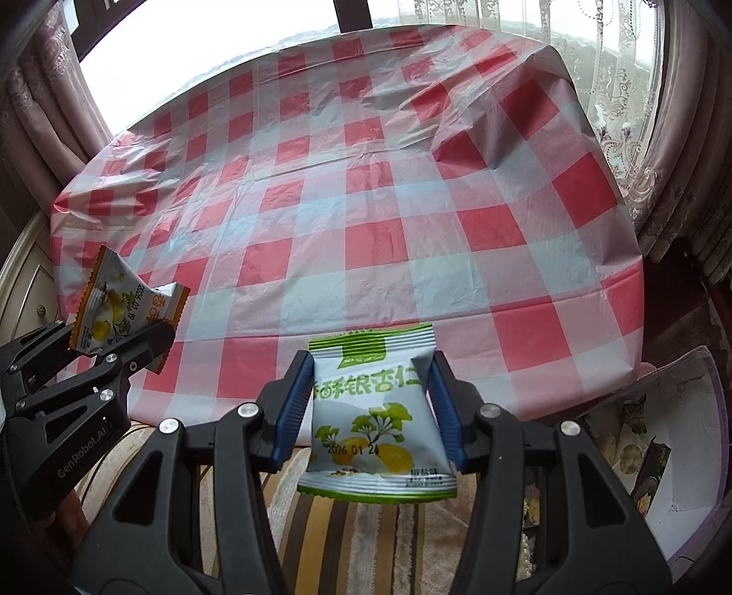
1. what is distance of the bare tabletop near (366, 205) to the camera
0.291 metres
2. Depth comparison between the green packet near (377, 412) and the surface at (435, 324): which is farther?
The surface at (435, 324)
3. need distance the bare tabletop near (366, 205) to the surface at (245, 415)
0.253 metres
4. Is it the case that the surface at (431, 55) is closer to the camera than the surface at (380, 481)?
No
